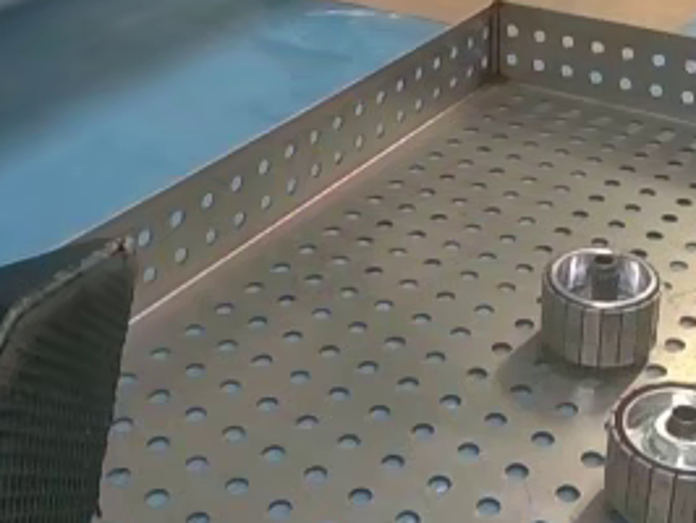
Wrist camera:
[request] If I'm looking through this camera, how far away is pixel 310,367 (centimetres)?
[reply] around 33.0 centimetres
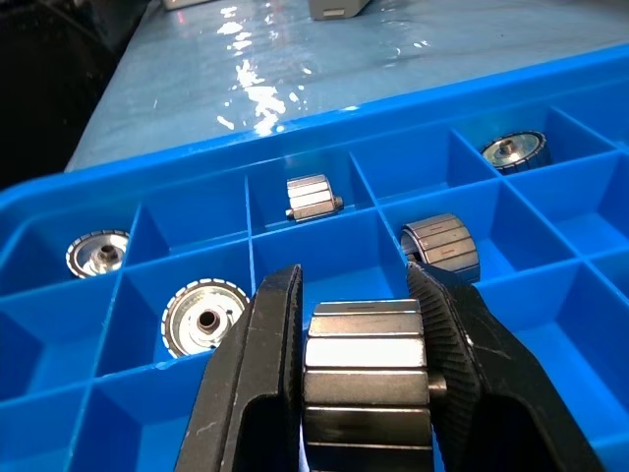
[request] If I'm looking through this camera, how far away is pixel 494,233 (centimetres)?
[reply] around 17.7 centimetres
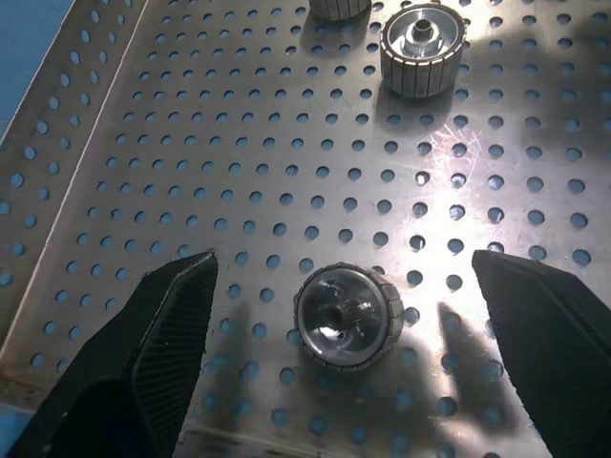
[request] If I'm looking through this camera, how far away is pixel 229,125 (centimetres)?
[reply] around 19.6 centimetres
